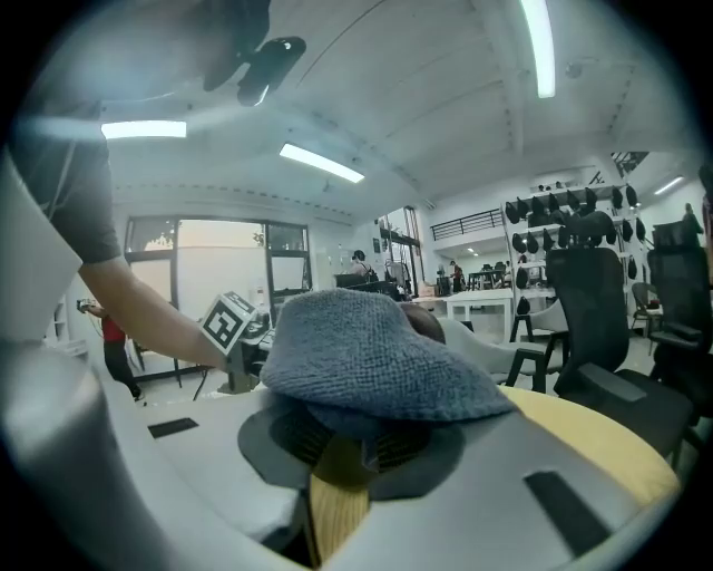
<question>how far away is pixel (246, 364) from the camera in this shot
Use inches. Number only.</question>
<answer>8.4</answer>
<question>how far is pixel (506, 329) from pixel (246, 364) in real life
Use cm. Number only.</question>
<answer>171.7</answer>
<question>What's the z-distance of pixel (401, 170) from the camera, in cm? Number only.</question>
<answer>255.8</answer>
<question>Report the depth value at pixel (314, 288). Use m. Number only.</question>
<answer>3.826</answer>
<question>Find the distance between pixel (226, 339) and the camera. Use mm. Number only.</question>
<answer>203</answer>
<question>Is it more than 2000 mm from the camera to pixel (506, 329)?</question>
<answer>No.</answer>
